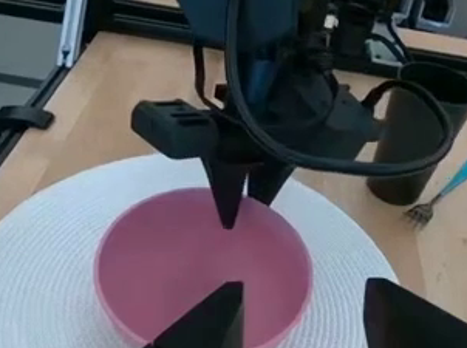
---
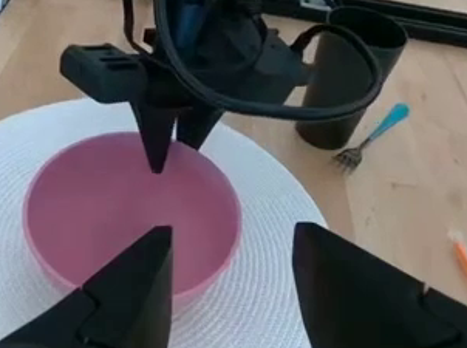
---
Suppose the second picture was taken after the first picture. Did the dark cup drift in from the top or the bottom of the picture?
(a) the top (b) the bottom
(b)
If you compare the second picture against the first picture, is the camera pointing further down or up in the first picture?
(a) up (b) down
(a)
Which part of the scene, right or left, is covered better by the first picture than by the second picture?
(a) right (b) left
(b)
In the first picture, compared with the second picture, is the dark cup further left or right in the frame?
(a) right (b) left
(a)
